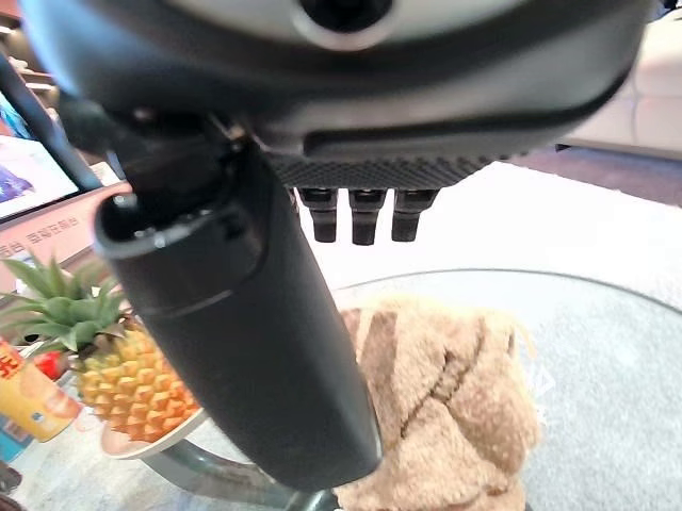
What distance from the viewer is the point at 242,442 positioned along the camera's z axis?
73 millimetres

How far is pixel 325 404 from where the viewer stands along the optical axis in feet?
0.24

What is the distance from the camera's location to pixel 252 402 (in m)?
0.07

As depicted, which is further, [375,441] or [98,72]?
[375,441]

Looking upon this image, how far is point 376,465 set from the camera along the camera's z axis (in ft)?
0.30

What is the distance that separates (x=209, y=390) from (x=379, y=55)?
0.211ft

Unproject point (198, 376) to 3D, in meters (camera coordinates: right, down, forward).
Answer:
(-0.027, 0.021, 0.062)

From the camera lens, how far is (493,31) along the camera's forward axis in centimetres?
3.9

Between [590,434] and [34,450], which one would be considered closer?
[590,434]

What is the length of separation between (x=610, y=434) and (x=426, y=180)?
0.20m

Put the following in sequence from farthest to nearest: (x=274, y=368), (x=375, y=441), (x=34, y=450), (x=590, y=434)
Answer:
(x=34, y=450), (x=590, y=434), (x=375, y=441), (x=274, y=368)

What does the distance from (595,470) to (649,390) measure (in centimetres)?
6.1

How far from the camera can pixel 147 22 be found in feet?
0.12

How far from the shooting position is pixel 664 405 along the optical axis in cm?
17.7

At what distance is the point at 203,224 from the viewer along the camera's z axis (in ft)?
0.16

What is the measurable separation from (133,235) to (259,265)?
0.067 feet

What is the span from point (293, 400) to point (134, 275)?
0.04m

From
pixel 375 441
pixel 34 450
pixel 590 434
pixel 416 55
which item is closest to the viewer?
pixel 416 55

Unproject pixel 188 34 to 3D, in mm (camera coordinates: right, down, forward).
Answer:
(-18, -28, 38)

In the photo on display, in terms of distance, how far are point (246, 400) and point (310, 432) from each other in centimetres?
1.9

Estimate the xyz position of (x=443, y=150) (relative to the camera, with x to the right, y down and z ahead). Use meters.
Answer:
(0.017, -0.019, 0.052)

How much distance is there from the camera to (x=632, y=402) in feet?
0.61

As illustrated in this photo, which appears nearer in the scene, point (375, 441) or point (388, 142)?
point (388, 142)
